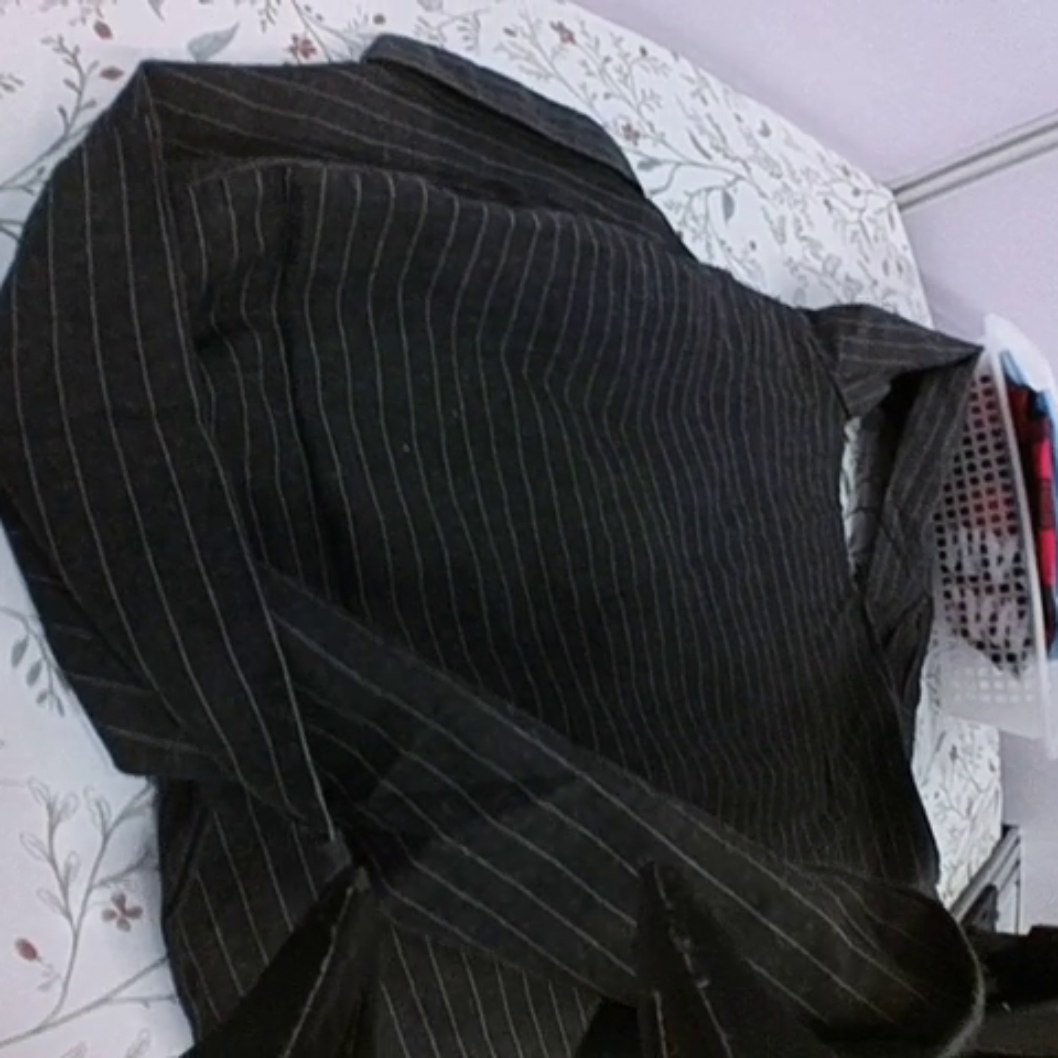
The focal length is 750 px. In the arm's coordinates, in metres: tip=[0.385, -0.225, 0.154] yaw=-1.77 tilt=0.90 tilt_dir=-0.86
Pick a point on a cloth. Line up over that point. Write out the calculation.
Cloth: pixel (413, 486)
Spot straight below the gripper: (271, 802)
Error right in the picture ≈ 0.066 m
Error up in the picture ≈ 0.100 m
Picture right, in the arm's axes = (cos(yaw), sin(yaw)) = (cos(-1.77), sin(-1.77)) = (-0.198, -0.980)
Picture up, in the arm's axes = (-sin(yaw), cos(yaw)) = (0.980, -0.198)
Move = error right × picture right + error up × picture up = 0.066 × (-0.198, -0.980) + 0.100 × (0.980, -0.198) = (0.085, -0.084) m
New position = tip + move = (0.385, -0.225) + (0.085, -0.084) = (0.470, -0.309) m
Distance to move = √(0.085² + (-0.084)²) = 0.120 m
Lined up already (within 0.02 m)? 0.120 ≥ 0.02, so no
